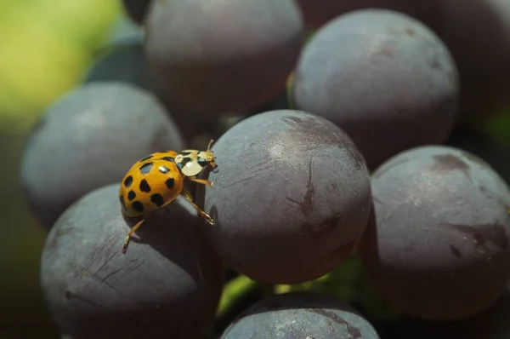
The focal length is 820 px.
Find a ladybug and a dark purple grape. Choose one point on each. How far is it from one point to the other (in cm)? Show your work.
Ladybug: at (162, 183), depth ≈ 6.0 cm
Dark purple grape: at (286, 197), depth ≈ 5.6 cm
Offset in the image plane ≈ 0.9 cm
Depth offset = 6.0 - 5.6 = 0.4 cm
Total distance = √(offset in the image plane² + depth offset²) = √(0.9² + 0.4²) = 1.0 cm
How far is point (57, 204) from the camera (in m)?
0.071
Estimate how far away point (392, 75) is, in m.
0.067
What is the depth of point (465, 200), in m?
0.062
